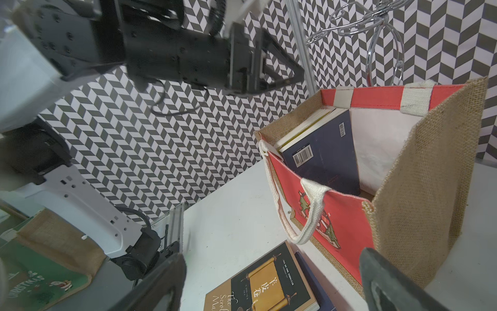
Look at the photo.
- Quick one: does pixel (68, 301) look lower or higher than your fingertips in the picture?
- Pixel (68, 301) is lower in the picture.
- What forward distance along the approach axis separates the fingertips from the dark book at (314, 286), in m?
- Along where the gripper points, the separation between its tips and the dark book at (314, 286) is 0.120 meters.
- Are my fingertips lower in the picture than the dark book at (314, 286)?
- No.
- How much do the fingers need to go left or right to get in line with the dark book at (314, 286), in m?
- Lining my fingers up with the dark book at (314, 286) takes a sideways move of 0.096 meters right.
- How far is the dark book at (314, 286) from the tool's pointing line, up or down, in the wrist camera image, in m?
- From the hand camera's perspective, the dark book at (314, 286) is offset from the gripper centerline by 0.234 meters down.
